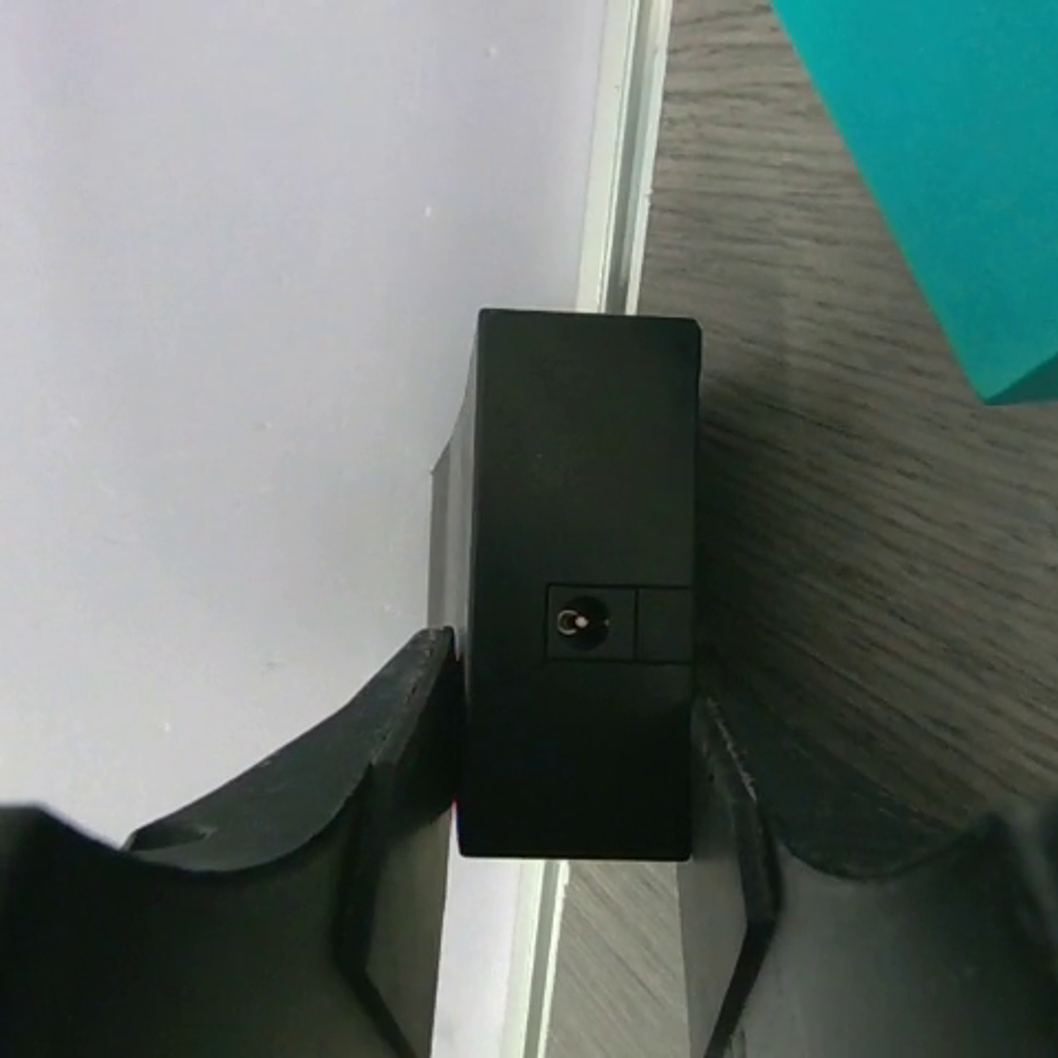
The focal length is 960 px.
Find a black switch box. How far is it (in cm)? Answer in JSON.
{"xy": [563, 501], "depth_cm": 11.4}
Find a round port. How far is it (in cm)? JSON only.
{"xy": [583, 622], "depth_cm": 11.4}
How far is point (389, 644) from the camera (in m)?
0.252
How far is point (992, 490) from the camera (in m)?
0.105
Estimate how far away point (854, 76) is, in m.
0.081
